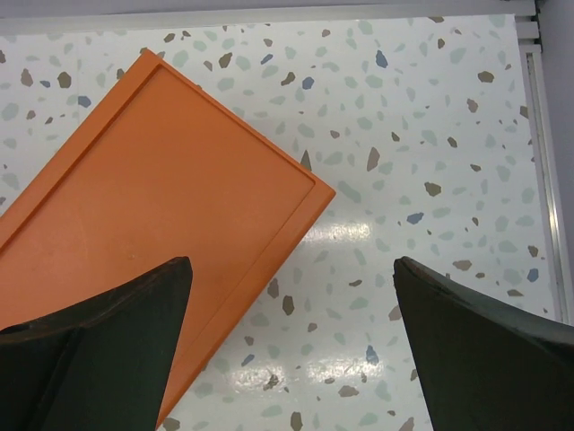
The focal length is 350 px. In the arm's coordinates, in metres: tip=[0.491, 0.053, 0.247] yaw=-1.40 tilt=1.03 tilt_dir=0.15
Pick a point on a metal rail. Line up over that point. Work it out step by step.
Metal rail: at (549, 135)
Spot straight below the gripper: (284, 270)
Gap right in the image: about 0.308 m
Gap up in the image: about 0.156 m
Image right, in the arm's axes = (cos(yaw), sin(yaw)) = (cos(-1.40), sin(-1.40)) = (0.170, -0.985)
Image up, in the arm's axes = (-sin(yaw), cos(yaw)) = (0.985, 0.170)
Move = gap right * image right + gap up * image up = 0.308 * (0.170, -0.985) + 0.156 * (0.985, 0.170) = (0.206, -0.277) m
New position = tip + move = (0.491, 0.053) + (0.206, -0.277) = (0.697, -0.224) m
Length of the move = sqrt(0.206^2 + (-0.277)^2) = 0.345 m
Lined up already (within 0.02 m)? 0.345 >= 0.02, so no
